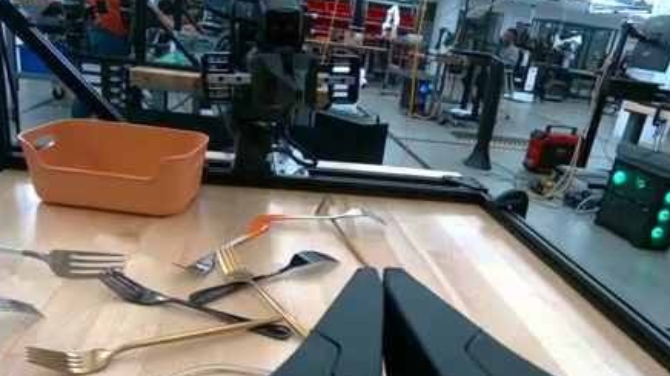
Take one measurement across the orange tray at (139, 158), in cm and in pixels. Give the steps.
Physical size ≈ 19.6 cm
Edges: (26, 155), (199, 177)
Size in the image = sqrt((199 - 26)^2 + (177 - 155)^2) = 174 px
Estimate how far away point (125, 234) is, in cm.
54.9
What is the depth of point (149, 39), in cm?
224.1
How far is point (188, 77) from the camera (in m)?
1.960
